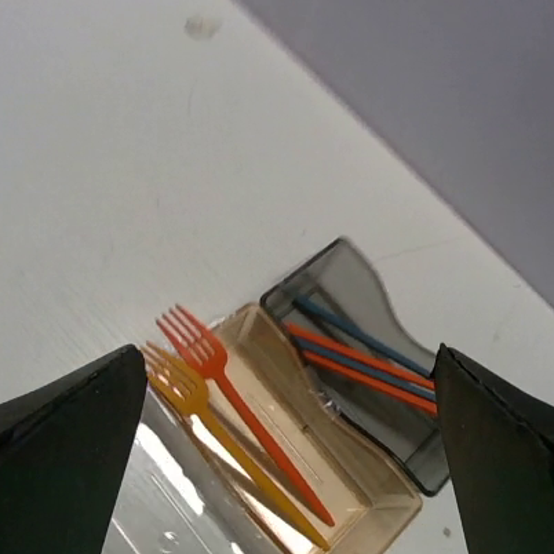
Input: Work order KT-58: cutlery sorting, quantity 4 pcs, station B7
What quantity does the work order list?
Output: 4 pcs
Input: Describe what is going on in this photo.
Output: A camera between two dark gripper fingers looks down at some see-through bins on a pale surface. Two forks, one orange-red and one yellow-orange, lie across an amber-tinted bin, and a smoky grey bin beside it holds thin blue and orange-red sticks. Part of a clear container shows at the lower left.
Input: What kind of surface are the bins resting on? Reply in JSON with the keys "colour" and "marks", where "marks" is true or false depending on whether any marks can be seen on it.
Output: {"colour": "off-white", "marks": true}
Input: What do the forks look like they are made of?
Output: Plastic
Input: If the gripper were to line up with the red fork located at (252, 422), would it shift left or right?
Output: Left
